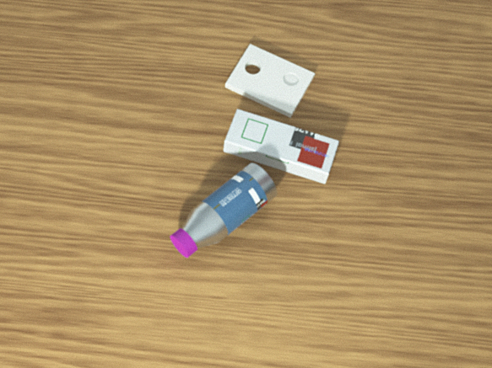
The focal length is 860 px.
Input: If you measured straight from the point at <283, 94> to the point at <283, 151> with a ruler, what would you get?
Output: 8.7 centimeters
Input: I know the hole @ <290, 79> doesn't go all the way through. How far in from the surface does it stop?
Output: 0.3 centimeters
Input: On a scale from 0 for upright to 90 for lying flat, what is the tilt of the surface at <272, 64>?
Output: 90 degrees
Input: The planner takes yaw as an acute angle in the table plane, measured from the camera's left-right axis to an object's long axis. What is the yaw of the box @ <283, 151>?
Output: 18 degrees
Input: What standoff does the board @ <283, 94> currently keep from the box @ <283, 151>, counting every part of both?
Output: 2.5 centimeters
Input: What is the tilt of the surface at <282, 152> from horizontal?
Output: 0 degrees
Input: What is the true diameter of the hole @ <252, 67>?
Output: 2.0 centimeters
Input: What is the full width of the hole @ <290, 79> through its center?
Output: 1.9 centimeters
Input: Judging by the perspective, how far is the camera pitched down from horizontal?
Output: 64 degrees
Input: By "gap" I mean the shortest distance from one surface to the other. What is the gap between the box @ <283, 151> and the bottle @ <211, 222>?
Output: 1.9 centimeters
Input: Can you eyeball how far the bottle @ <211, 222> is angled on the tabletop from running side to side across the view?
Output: 42 degrees
